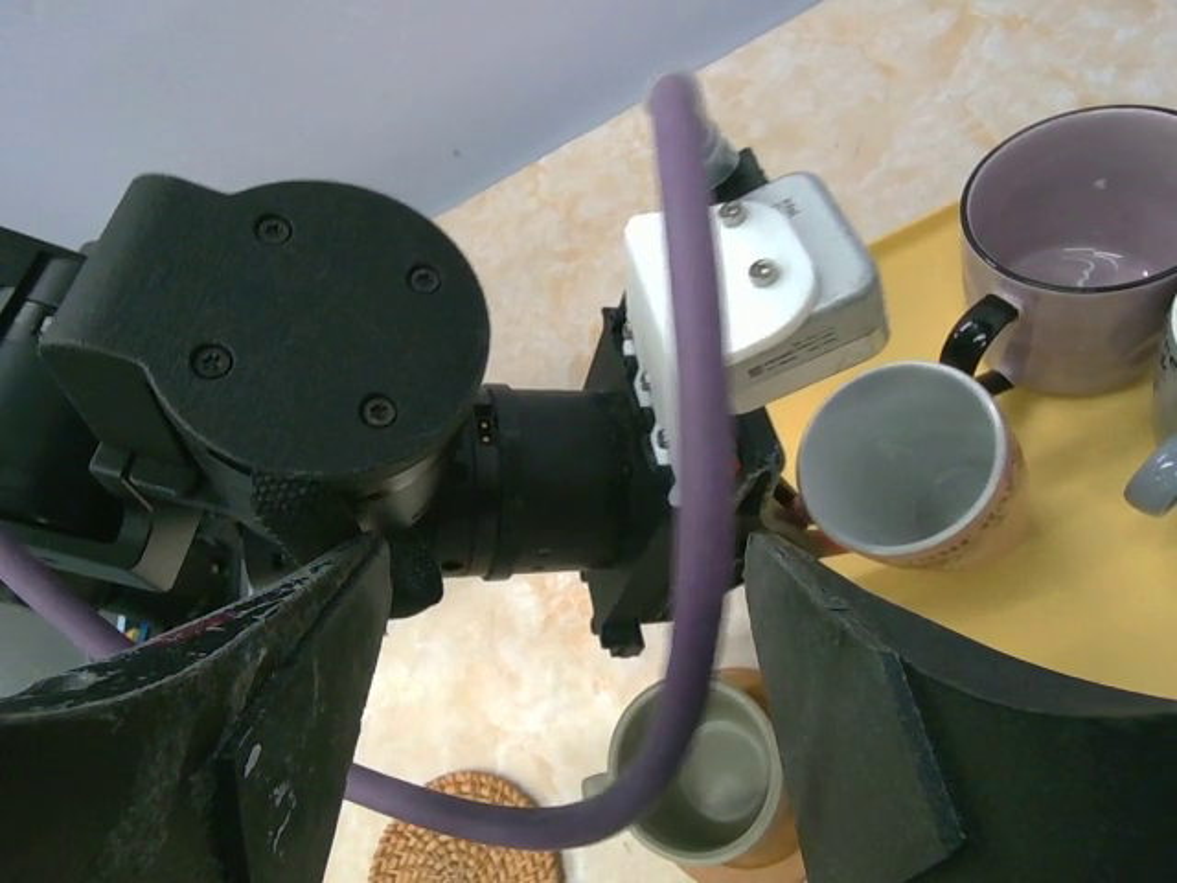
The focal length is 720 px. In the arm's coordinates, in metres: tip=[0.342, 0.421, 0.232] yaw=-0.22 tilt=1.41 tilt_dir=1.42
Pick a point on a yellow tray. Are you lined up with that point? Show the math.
Yellow tray: pixel (1080, 602)
Spot straight below the gripper: (731, 690)
Offset right in the image ~ 0.135 m
Offset up in the image ~ 0.033 m
Image right, in the arm's axes = (cos(yaw), sin(yaw)) = (cos(-0.22), sin(-0.22)) = (0.976, -0.218)
Image up, in the arm's axes = (-sin(yaw), cos(yaw)) = (0.218, 0.976)
Move = offset right * image right + offset up * image up = 0.135 * (0.976, -0.218) + 0.033 * (0.218, 0.976) = (0.139, 0.003) m
Target = tip + move = (0.342, 0.421) + (0.139, 0.003) = (0.481, 0.424) m
Distance to move = sqrt(0.139**2 + 0.003**2) = 0.139 m
Lined up (within 0.02 m)? 0.139 >= 0.02, so no
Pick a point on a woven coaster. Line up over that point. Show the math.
Woven coaster: pixel (414, 854)
Spot straight below the gripper: (731, 690)
Offset right in the image ~ -0.175 m
Offset up in the image ~ -0.055 m
Image right, in the arm's axes = (cos(yaw), sin(yaw)) = (cos(-0.22), sin(-0.22)) = (0.976, -0.218)
Image up, in the arm's axes = (-sin(yaw), cos(yaw)) = (0.218, 0.976)
Move = offset right * image right + offset up * image up = -0.175 * (0.976, -0.218) + (-0.055) * (0.218, 0.976) = (-0.183, -0.016) m
Target = tip + move = (0.342, 0.421) + (-0.183, -0.016) = (0.159, 0.405) m
Distance to move = sqrt((-0.183)**2 + (-0.016)**2) = 0.184 m
Lined up to begin with (within 0.02 m)? 0.184 >= 0.02, so no
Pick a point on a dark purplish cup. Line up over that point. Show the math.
Dark purplish cup: pixel (1069, 210)
Spot straight below the gripper: (731, 690)
Offset right in the image ~ 0.169 m
Offset up in the image ~ 0.189 m
Image right, in the arm's axes = (cos(yaw), sin(yaw)) = (cos(-0.22), sin(-0.22)) = (0.976, -0.218)
Image up, in the arm's axes = (-sin(yaw), cos(yaw)) = (0.218, 0.976)
Move = offset right * image right + offset up * image up = 0.169 * (0.976, -0.218) + 0.189 * (0.218, 0.976) = (0.206, 0.148) m
Target = tip + move = (0.342, 0.421) + (0.206, 0.148) = (0.548, 0.569) m
Distance to move = sqrt(0.206**2 + 0.148**2) = 0.254 m
Lined up to begin with (within 0.02 m)? 0.254 >= 0.02, so no
